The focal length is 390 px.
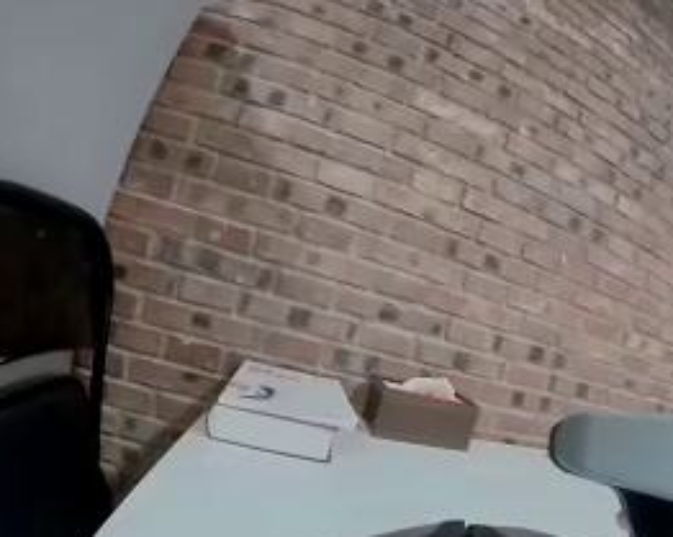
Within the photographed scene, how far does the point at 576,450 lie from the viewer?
0.404 ft

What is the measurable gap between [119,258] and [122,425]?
1.060ft

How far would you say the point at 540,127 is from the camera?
34.35 inches

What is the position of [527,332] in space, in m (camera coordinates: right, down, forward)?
(0.448, 0.146, 0.833)

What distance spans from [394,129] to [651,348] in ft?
3.093

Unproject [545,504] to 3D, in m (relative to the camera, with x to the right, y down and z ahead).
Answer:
(0.311, 0.371, 0.471)

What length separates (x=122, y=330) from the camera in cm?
76.5

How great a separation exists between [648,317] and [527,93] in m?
0.721

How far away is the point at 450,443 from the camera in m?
0.667

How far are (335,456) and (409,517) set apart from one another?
0.556 feet

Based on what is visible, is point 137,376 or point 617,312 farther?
point 617,312

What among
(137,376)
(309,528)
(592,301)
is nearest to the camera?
(309,528)

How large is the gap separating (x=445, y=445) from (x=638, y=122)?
107.4 centimetres

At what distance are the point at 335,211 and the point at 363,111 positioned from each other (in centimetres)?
22.8

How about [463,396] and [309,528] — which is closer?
[309,528]

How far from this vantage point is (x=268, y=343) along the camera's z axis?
0.785 metres

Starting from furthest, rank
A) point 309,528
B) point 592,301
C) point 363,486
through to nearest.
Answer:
point 592,301 > point 363,486 > point 309,528

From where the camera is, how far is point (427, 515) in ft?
1.333

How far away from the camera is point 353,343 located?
0.798 meters

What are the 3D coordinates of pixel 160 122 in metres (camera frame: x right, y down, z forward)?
(-0.361, -0.296, 0.802)

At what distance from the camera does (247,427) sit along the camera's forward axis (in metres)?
0.503

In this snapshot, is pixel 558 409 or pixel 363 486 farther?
pixel 558 409

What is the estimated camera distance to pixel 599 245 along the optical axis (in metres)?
0.867
